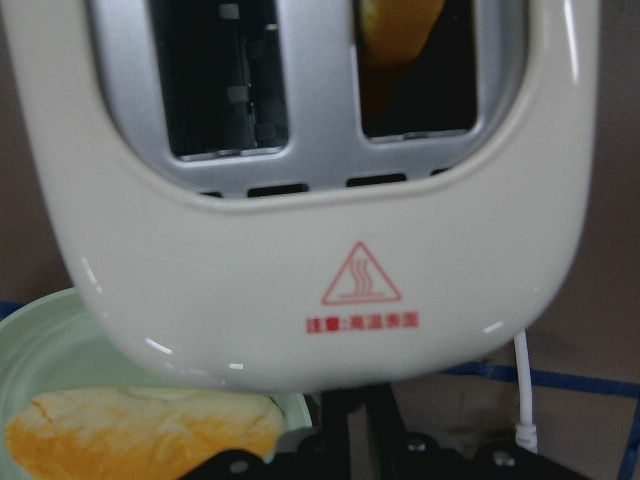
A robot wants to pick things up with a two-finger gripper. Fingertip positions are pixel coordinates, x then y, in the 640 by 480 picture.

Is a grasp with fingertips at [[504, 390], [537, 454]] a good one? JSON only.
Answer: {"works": false, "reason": "slips"}

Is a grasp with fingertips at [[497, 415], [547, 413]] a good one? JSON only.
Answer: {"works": true}

